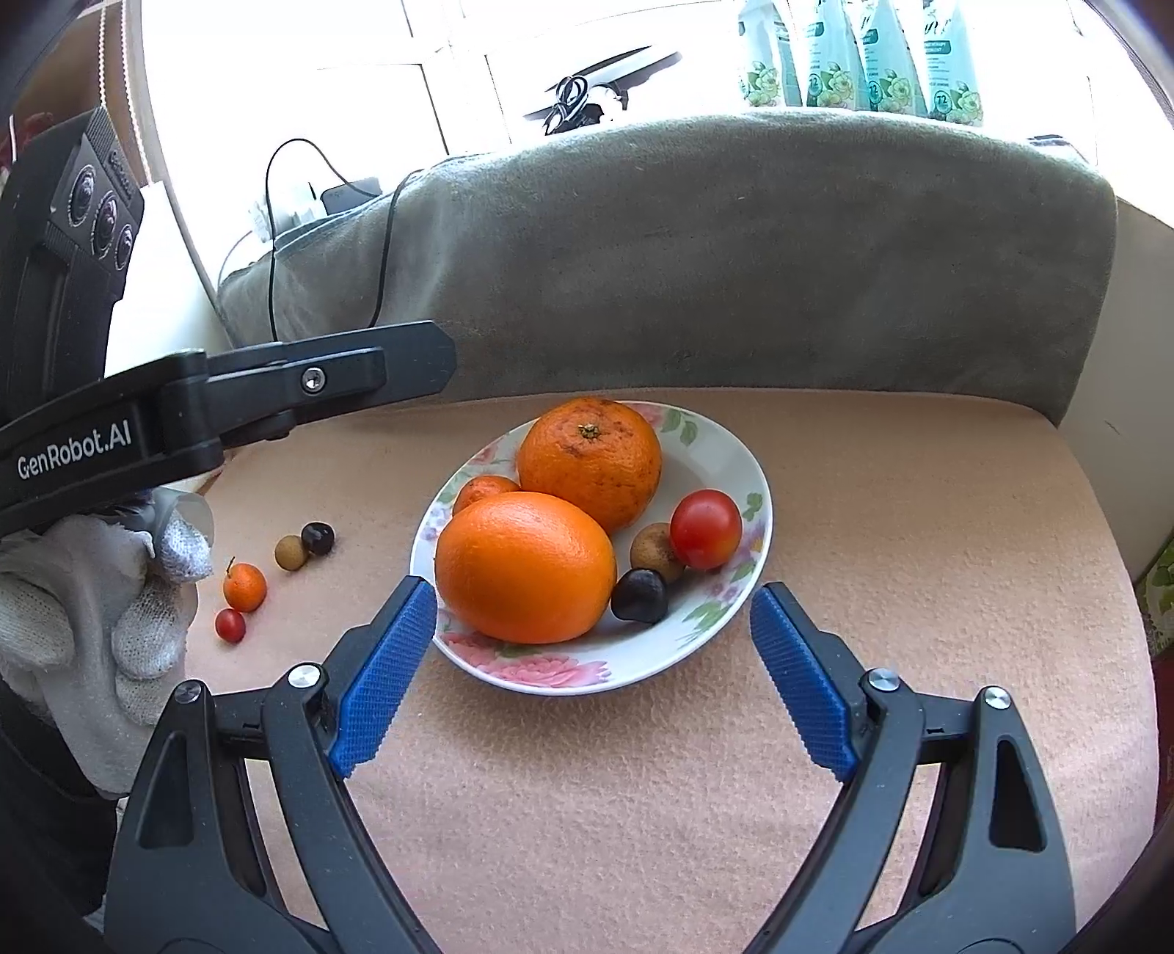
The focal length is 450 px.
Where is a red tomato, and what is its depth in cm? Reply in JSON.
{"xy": [706, 521], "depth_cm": 17.5}
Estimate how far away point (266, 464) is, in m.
0.410
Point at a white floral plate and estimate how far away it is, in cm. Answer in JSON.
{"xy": [617, 654], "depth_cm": 16.6}
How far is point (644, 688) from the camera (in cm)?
17.0
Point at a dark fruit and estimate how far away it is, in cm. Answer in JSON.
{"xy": [642, 591], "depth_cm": 17.7}
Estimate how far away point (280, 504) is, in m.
0.345
